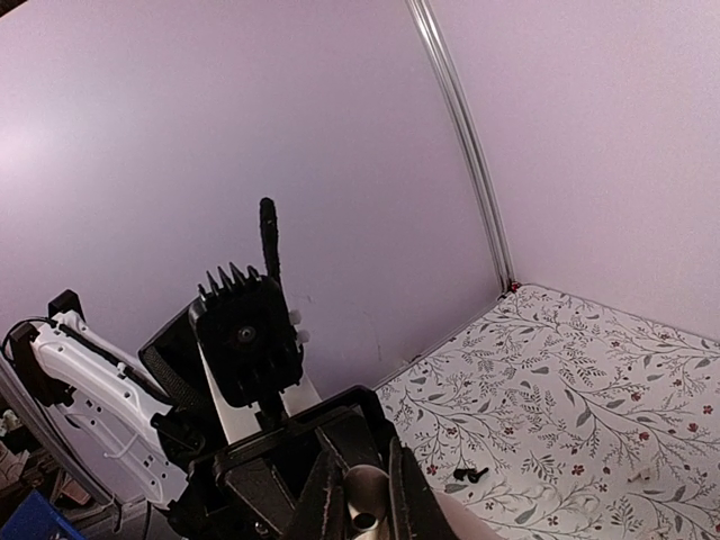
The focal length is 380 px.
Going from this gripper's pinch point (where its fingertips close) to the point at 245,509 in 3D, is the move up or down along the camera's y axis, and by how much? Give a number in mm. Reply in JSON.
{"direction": "down", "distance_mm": 42}

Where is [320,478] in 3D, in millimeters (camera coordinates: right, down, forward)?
(-9, 46, 76)

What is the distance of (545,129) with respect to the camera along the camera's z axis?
0.601 m

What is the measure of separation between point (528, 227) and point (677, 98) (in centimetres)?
43.3

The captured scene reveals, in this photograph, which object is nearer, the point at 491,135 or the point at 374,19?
the point at 374,19

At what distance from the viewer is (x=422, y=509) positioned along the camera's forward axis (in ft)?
0.208

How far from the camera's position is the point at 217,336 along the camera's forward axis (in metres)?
0.131

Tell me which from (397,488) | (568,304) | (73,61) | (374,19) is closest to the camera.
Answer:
(397,488)

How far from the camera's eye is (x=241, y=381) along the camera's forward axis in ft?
0.461

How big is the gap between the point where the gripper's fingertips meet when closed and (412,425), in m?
0.551

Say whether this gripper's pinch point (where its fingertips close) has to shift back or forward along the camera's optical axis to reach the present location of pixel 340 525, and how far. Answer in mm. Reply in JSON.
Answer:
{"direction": "back", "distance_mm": 33}

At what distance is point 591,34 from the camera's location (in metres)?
0.423

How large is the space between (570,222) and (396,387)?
1.492 feet

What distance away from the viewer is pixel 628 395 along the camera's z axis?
45.5cm

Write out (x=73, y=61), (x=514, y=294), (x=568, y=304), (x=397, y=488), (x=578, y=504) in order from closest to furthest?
(x=397, y=488), (x=578, y=504), (x=73, y=61), (x=568, y=304), (x=514, y=294)

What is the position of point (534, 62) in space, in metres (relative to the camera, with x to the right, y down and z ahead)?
(0.292, -0.347, 0.540)

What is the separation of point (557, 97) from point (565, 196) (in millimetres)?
184

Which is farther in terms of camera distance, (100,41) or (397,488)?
(100,41)

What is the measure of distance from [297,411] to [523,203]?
69.7 centimetres

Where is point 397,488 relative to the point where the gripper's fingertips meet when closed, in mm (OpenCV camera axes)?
(6, -6, -22)

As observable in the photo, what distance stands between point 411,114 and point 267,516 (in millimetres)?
732

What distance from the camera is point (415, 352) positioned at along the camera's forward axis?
0.829 m

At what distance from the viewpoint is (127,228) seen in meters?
0.545

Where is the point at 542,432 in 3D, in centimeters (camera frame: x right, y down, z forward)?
(26.0, 23.6, 47.6)

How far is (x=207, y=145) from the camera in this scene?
57.7 cm

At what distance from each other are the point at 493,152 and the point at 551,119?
177 millimetres
